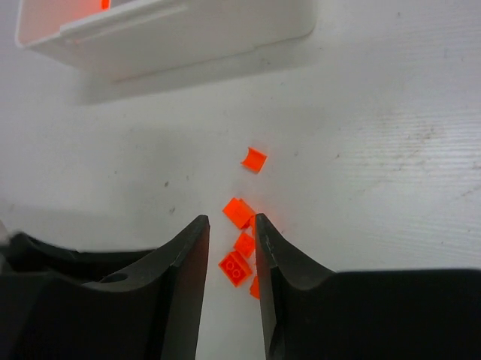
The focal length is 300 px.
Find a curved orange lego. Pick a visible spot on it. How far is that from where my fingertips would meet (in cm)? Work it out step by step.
Where the fingertips would meet: pixel (231, 220), depth ≈ 14.9 cm
Curved orange lego: pixel (254, 161), depth ≈ 25.2 cm
Ahead = object depth - fingertip depth = 25.2 - 14.9 = 10.3 cm
Right of the fingertips ≈ 1.6 cm
Down from the fingertips ≈ -3.7 cm
Total distance = √(ahead² + right² + down²) = √(10.3² + 1.6² + (-3.7)²) = 11.1 cm
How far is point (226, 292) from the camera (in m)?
0.25
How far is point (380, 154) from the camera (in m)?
0.22
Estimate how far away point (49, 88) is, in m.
0.39
